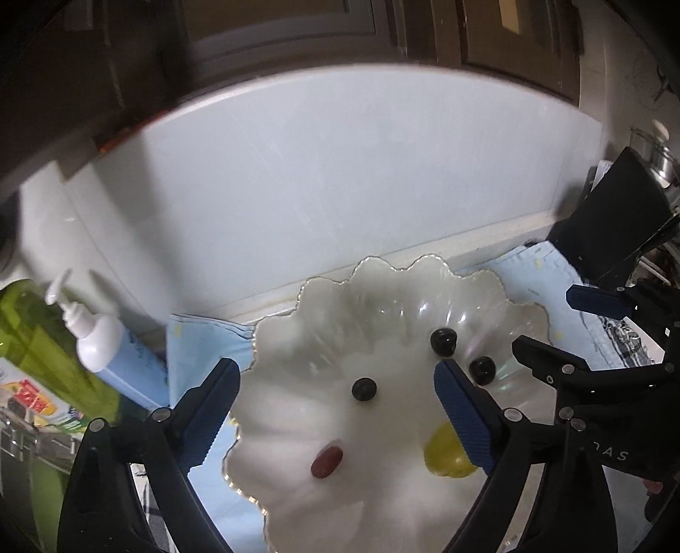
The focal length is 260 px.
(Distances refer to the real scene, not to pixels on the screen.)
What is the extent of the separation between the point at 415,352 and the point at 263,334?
145 mm

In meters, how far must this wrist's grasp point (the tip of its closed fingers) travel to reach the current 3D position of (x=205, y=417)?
0.073

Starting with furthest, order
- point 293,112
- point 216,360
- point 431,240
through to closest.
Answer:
point 431,240
point 216,360
point 293,112

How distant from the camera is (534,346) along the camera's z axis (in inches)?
4.62

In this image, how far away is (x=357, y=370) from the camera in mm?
241

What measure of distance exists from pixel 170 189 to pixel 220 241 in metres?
0.064

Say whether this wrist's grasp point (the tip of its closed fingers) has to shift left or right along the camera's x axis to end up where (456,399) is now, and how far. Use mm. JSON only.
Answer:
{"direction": "right", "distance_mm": 46}

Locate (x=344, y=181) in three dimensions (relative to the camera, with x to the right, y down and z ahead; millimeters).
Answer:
(6, -89, 204)

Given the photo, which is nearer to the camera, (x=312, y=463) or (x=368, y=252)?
(x=312, y=463)

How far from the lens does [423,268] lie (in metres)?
0.252

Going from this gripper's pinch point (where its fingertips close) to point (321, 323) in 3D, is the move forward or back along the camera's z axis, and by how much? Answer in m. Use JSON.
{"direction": "forward", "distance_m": 0.114}

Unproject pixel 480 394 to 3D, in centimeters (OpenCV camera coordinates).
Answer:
(5.2, 3.8, 7.9)

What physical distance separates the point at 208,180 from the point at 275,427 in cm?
20.2

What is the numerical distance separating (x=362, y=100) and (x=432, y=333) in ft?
0.699

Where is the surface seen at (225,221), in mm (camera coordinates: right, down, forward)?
(-91, -55, 194)

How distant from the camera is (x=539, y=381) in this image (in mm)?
169

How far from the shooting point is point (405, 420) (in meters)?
0.203

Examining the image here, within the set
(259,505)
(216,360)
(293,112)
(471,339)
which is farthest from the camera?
(216,360)

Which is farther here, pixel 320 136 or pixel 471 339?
pixel 471 339

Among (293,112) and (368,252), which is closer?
(293,112)

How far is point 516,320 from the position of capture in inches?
7.97

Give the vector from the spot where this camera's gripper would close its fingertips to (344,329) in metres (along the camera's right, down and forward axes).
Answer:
(0.007, 0.004, 0.122)

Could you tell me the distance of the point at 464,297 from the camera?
237mm

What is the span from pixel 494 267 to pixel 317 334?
9.93 inches

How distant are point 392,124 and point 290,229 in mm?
126

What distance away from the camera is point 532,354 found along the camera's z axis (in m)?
0.117

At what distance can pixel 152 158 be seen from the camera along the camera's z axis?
136mm
